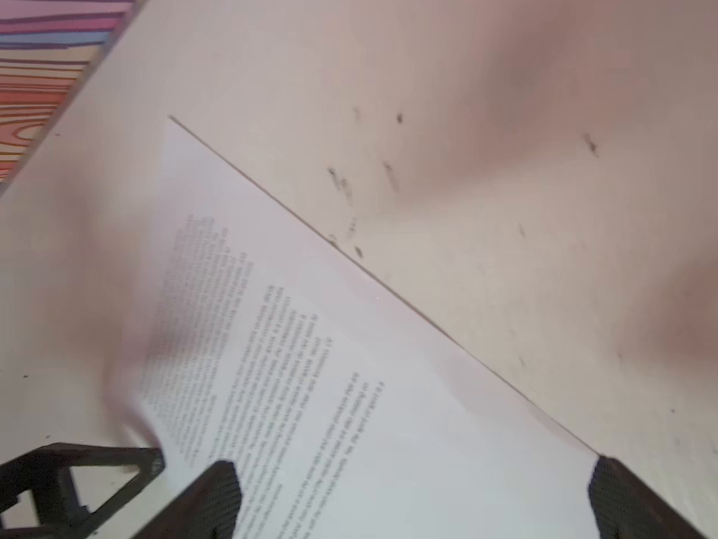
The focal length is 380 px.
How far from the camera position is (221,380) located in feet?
0.790

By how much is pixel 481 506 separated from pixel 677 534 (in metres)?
0.093

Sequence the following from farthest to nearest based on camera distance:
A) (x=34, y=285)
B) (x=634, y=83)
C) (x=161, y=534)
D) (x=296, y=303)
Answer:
(x=34, y=285) > (x=296, y=303) > (x=634, y=83) > (x=161, y=534)

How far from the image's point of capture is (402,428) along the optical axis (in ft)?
0.538

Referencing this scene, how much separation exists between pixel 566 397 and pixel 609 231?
5.4 centimetres

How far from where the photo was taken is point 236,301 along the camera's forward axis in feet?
0.744

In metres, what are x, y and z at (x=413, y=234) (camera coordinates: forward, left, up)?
(0.153, -0.023, 0.013)

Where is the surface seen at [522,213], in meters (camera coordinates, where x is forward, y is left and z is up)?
(0.126, -0.057, 0.018)

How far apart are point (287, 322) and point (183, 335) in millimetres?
95

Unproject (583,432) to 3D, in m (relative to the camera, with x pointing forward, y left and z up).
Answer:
(0.119, -0.075, -0.051)

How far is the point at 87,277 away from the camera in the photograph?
34.3cm

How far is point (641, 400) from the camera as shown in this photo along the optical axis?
108 mm

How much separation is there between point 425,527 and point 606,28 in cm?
18.6

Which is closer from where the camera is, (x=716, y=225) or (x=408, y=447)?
(x=716, y=225)

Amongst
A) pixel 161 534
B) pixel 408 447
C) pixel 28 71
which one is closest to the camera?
pixel 161 534

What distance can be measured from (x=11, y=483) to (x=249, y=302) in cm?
19.7

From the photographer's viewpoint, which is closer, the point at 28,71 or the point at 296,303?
the point at 296,303

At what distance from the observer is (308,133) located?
0.183 metres

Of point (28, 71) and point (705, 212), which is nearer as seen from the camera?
point (705, 212)

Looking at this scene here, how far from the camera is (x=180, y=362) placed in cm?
26.7

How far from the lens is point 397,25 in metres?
0.150

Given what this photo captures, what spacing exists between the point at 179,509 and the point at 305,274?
118 millimetres

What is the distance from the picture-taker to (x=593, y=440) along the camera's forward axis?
11.7 centimetres
